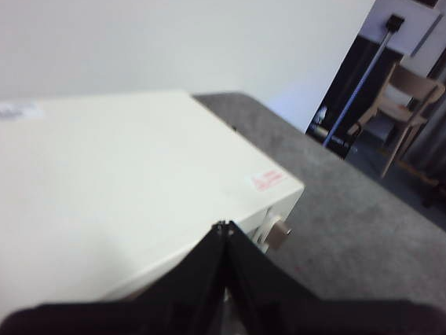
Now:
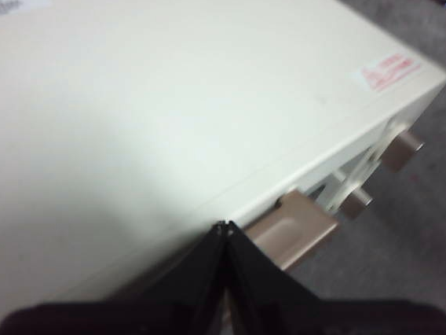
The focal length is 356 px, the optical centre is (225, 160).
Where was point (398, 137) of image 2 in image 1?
[275, 224]
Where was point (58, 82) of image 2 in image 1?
[48, 166]
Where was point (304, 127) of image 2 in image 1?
[214, 208]
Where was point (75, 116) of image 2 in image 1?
[61, 189]
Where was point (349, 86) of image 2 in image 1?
[242, 186]
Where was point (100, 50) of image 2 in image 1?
[77, 148]
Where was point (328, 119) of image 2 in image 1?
[229, 204]
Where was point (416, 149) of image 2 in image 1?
[286, 232]
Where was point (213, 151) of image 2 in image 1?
[155, 218]
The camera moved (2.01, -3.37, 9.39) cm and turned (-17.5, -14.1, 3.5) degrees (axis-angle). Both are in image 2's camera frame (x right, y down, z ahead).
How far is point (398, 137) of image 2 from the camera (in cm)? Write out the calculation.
Same point in image 1: (275, 224)
Lens distortion: small
Corrected for the turn = (275, 224) rotated by (17.5, 14.1, -3.5) degrees = (370, 108)
Disparity in y = 108 - 137 = -29 px
Pixels from centre = 108 - 160 = -52 px
Depth = (focal length × move down - pixels from centre × move ahead) / disparity = (356 × (-3.37) - (-52) × 9.39) / (-29) = (-1199.72 - (-488.28)) / (-29) = -711.44 / (-29) = 24.5 cm
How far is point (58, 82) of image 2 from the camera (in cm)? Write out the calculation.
Same point in image 1: (48, 166)
Lens distortion: small
Corrected for the turn = (48, 166) rotated by (17.5, 14.1, -3.5) degrees = (141, 66)
Disparity in x = 141 - 58 = 83 px
Pixels from centre = 141 - 225 = -84 px
Depth = (focal length × move right - pixels from centre × move ahead) / disparity = (356 × 2.01 - (-84) × 9.39) / 83 = (715.56 - (-788.76)) / 83 = 1504.32 / 83 = 18.1 cm
